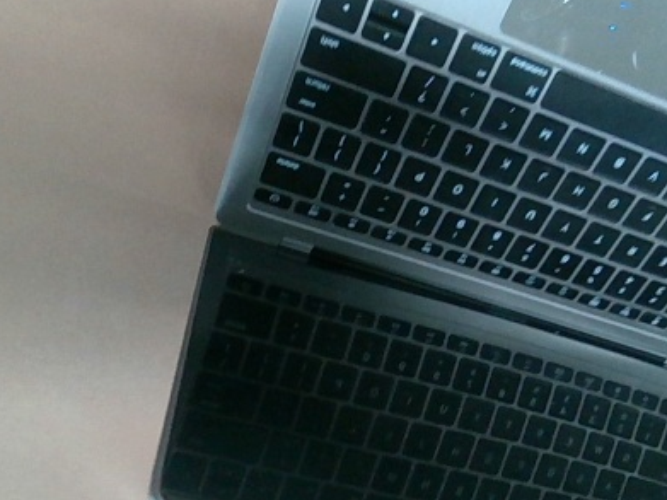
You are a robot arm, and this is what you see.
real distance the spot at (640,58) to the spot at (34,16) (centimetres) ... 24.3
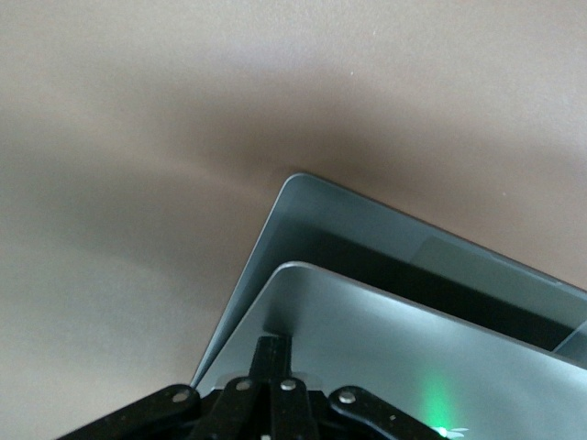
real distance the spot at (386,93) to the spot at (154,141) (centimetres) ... 11.3
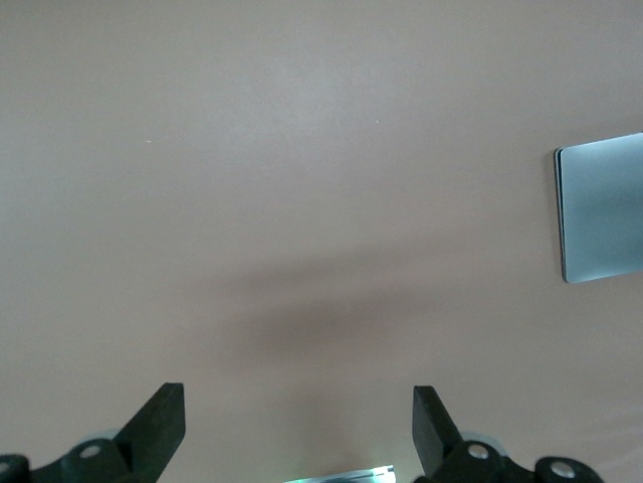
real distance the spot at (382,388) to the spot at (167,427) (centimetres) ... 55.1
